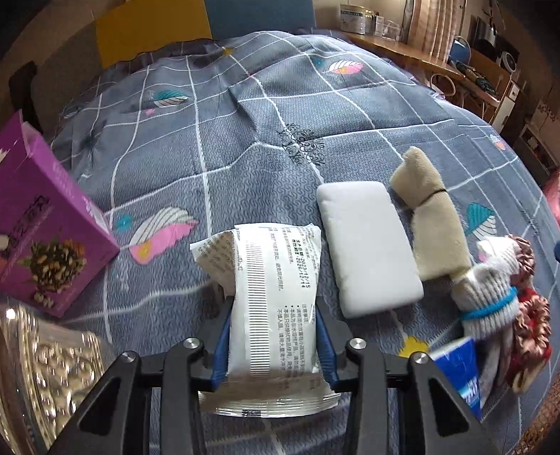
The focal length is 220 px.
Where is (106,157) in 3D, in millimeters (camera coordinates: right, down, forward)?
(-244, -106, 227)

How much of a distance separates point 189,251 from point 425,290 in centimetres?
17.6

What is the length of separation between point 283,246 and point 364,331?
7.5 cm

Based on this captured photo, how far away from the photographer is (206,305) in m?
0.13

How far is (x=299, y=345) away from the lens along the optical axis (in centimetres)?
8.8

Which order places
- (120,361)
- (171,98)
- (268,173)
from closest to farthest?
(120,361) < (268,173) < (171,98)

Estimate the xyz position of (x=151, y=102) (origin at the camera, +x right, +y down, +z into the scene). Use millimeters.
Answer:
(-228, -231, 299)

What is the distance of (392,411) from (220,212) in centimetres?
18.8

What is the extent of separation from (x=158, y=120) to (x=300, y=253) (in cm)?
32.2

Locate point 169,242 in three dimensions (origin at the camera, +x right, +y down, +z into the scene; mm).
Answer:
(-85, 10, 153)

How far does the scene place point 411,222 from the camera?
161mm

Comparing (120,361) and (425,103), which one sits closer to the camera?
(120,361)

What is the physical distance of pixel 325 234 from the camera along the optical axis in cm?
15.5

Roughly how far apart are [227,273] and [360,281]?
78mm

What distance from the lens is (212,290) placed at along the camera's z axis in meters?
0.13

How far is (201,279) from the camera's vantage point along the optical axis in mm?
137

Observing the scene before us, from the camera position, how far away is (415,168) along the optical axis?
0.475 ft

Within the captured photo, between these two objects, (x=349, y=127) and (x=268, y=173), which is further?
(x=349, y=127)

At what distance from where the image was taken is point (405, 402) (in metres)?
0.05

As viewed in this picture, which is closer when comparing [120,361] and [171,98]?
[120,361]

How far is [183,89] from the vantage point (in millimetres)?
335

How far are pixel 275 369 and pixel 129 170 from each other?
239 millimetres

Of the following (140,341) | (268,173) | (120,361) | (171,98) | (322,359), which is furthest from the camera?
(171,98)
